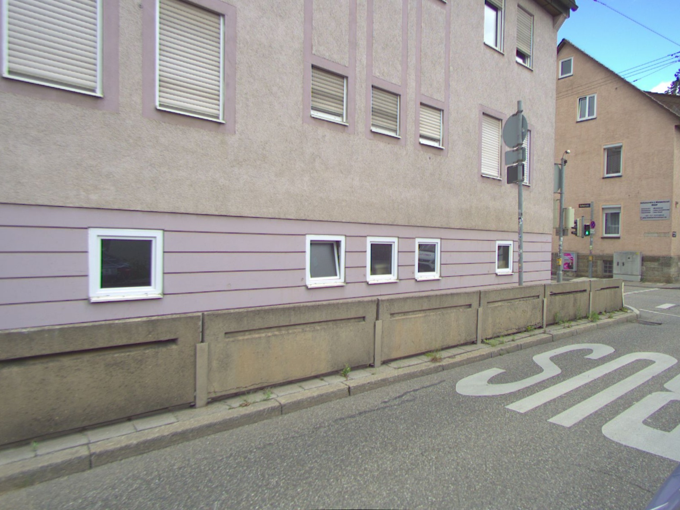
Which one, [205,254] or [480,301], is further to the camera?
[480,301]

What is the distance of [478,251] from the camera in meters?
9.31

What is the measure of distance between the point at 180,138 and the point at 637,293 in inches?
614

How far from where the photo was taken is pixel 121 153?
4.92 m

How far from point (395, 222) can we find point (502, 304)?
2.33 meters

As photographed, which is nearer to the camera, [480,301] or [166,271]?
[166,271]

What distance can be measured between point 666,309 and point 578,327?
5.42 meters

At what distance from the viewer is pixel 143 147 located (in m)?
5.05

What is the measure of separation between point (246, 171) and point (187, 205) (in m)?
0.93

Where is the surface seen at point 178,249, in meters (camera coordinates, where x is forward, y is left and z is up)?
(5.38, 2.02, 0.07)

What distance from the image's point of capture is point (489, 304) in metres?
6.49

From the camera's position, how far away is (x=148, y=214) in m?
5.15

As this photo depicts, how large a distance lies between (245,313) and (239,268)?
2.00 ft

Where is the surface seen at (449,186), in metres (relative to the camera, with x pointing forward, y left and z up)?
(8.56, -2.25, 1.36)

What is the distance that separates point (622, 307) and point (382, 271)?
21.6 feet

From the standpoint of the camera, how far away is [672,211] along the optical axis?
743 inches

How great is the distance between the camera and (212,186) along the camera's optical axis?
560 cm

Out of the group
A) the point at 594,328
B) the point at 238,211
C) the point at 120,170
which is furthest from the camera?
the point at 594,328

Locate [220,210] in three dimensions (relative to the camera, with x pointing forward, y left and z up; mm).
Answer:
(5668, 1584, 570)

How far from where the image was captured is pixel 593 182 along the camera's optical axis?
21.5 m

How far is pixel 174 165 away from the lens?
5.28 m

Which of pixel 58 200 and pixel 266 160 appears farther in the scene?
pixel 266 160

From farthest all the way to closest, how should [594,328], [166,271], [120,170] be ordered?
[594,328], [166,271], [120,170]
